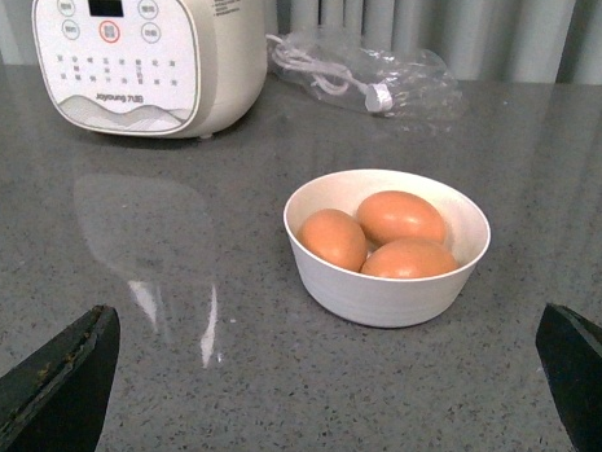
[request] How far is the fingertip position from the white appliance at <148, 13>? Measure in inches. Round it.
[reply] 15in
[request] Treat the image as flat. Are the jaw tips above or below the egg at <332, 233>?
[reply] Below
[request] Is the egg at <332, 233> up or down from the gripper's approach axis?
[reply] Down
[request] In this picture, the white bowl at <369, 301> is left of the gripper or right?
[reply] Right
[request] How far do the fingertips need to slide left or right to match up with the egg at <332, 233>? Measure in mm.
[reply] 23mm to the right
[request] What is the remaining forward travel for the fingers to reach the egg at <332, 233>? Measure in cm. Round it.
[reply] 18cm
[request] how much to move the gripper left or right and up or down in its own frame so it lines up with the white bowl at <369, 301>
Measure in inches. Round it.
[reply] 2in to the right, then 4in down
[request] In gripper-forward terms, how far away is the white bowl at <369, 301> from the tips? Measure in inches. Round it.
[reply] 5in
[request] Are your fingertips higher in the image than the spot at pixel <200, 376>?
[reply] Yes
